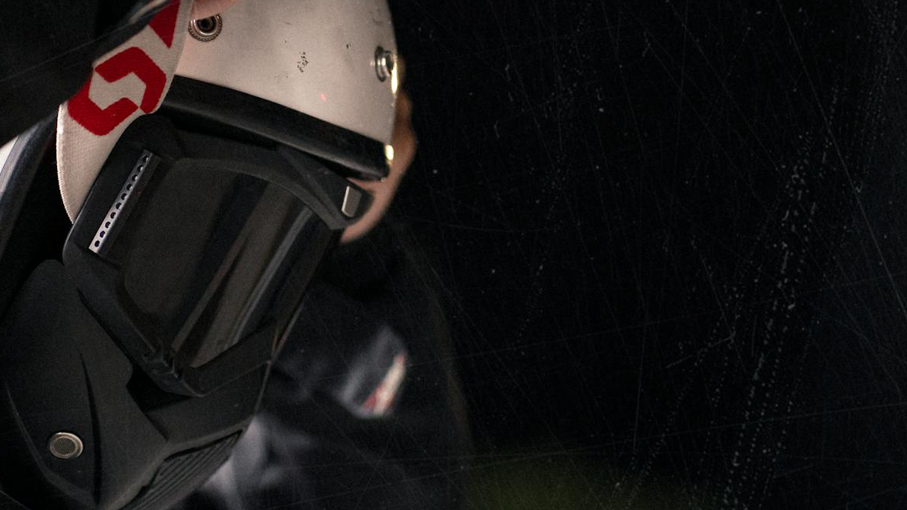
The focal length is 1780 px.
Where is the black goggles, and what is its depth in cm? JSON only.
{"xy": [205, 249], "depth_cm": 71.5}
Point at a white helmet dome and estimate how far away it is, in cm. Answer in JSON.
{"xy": [221, 68], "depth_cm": 69.0}
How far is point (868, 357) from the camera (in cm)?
74.5
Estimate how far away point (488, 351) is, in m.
0.824
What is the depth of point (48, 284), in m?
0.694
